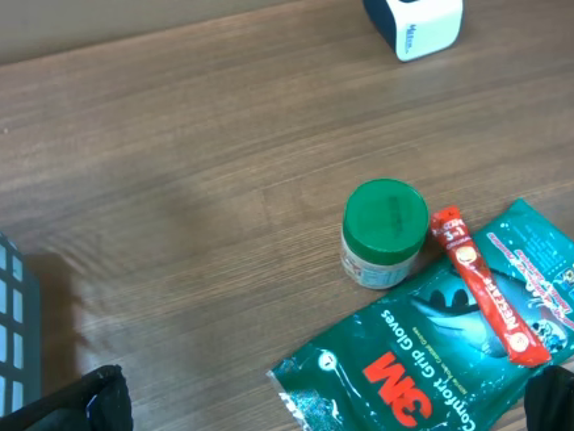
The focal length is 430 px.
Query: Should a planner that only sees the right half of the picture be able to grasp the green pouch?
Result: yes
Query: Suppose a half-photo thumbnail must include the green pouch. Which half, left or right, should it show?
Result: right
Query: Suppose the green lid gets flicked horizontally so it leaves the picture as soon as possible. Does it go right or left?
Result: right
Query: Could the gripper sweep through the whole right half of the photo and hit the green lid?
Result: yes
